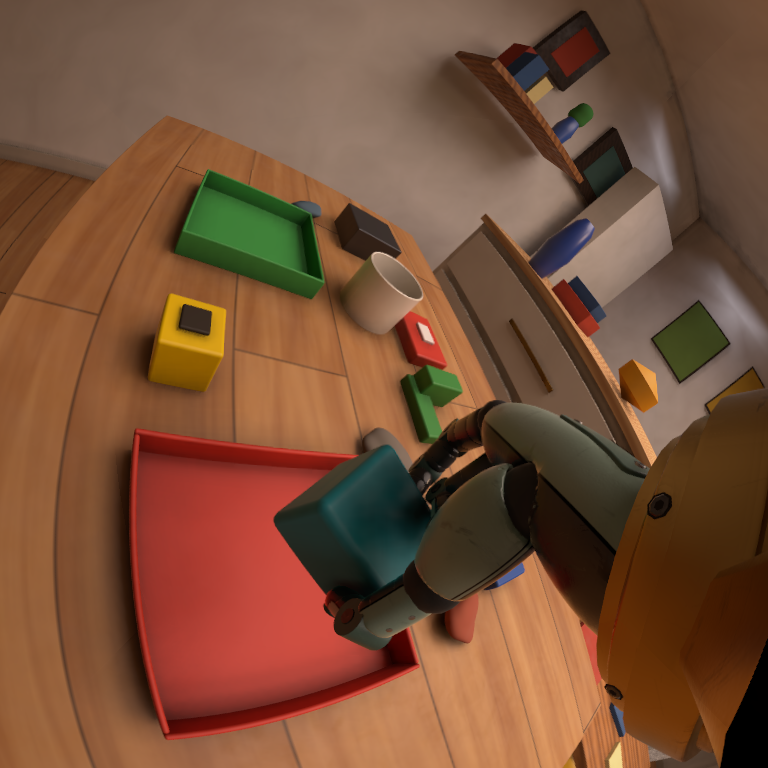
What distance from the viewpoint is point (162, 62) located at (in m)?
0.879

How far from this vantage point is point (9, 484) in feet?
0.367

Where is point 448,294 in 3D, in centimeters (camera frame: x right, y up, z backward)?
(31.9, 44.2, -165.3)

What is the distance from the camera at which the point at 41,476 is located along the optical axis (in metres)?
0.131

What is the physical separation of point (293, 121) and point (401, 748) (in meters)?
2.122

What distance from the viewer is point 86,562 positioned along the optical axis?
0.128m

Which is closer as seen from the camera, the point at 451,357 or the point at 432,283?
the point at 451,357

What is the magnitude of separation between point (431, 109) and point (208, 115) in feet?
3.929

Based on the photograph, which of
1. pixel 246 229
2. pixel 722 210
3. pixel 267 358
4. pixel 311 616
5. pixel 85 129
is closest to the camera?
pixel 311 616

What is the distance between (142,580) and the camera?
143mm

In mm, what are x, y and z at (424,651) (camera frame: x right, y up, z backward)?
(35, -231, -235)

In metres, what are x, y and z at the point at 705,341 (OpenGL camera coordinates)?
(3.248, 0.429, -2.409)

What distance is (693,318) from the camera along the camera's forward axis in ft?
8.295

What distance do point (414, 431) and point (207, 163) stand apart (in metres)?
0.539

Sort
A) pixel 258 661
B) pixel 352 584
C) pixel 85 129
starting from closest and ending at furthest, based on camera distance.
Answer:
pixel 352 584 → pixel 258 661 → pixel 85 129

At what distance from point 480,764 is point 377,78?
223.3 cm

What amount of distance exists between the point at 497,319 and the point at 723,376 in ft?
9.799

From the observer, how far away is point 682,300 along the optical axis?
2657mm

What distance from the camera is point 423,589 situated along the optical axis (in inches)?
3.19

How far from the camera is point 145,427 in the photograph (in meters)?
0.202

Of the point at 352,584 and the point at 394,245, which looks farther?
the point at 394,245

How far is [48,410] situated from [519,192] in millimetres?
2657
